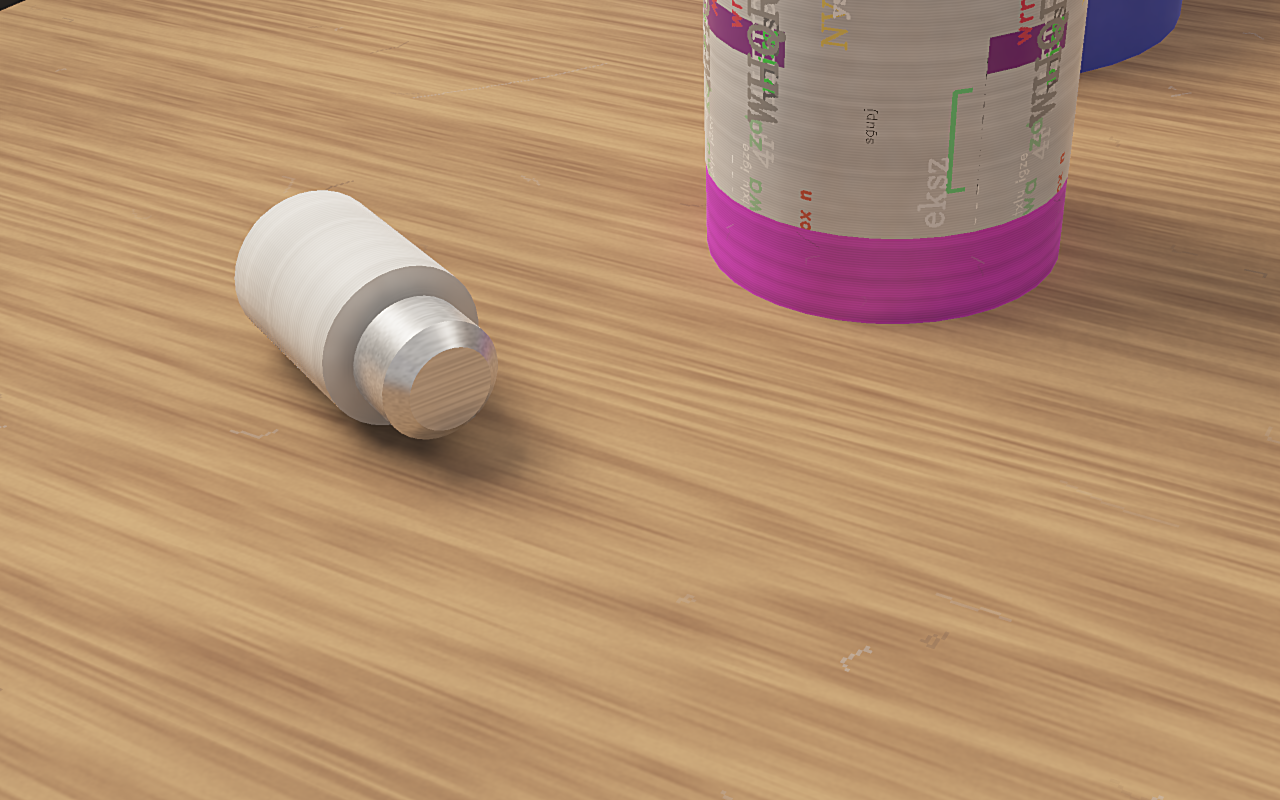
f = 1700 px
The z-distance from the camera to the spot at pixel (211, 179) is 318 millimeters.
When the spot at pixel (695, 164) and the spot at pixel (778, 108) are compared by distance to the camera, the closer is the spot at pixel (778, 108).
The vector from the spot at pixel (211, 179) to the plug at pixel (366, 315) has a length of 98 millimeters.
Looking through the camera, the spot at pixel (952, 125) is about 248 millimeters away.
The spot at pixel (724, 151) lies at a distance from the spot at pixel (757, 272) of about 20 millimeters.
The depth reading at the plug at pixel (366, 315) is 235 millimeters.
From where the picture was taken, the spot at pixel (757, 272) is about 272 millimeters away.
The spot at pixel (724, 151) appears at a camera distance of 269 millimeters.
